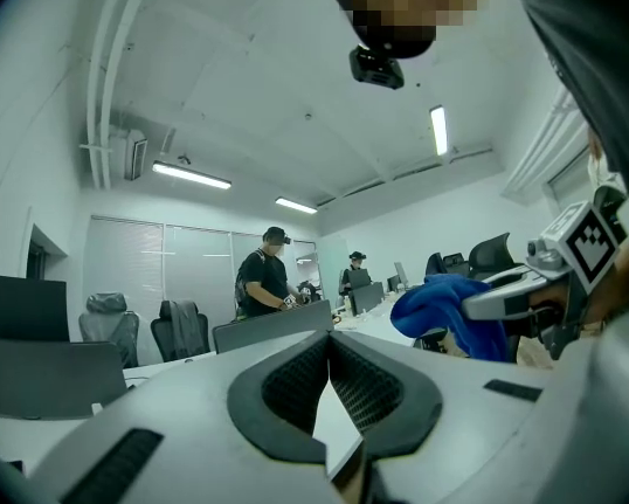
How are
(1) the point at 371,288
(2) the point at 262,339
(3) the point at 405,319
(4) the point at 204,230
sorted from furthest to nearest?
(4) the point at 204,230 → (1) the point at 371,288 → (2) the point at 262,339 → (3) the point at 405,319

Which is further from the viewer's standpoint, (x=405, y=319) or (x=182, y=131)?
(x=182, y=131)

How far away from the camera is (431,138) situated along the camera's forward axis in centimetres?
255.5

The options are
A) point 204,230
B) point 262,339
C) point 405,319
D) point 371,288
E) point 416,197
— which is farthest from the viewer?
point 416,197

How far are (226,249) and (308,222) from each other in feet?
8.036

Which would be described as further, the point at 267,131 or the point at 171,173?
the point at 267,131

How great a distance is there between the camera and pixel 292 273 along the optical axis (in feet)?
13.099

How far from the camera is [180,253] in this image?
91.39 inches

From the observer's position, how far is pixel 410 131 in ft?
8.031

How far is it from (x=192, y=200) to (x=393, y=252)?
4114 mm

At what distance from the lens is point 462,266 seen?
78.76 inches

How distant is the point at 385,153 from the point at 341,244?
2385 millimetres

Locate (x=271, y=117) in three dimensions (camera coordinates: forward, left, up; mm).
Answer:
(2101, 621, 1887)

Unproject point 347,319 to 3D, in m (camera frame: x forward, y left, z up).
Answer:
(1.415, -0.275, -0.571)

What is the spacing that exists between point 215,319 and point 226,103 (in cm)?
307.9

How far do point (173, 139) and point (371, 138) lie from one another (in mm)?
3199

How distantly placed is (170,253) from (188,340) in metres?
1.605

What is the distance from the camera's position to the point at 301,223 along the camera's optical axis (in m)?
4.585

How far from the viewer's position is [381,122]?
228.0 cm

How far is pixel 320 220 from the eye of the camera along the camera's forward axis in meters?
5.131

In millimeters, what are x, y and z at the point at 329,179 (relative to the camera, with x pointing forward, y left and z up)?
(3859, -326, 1664)

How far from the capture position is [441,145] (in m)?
2.077

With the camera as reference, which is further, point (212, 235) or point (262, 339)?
point (212, 235)
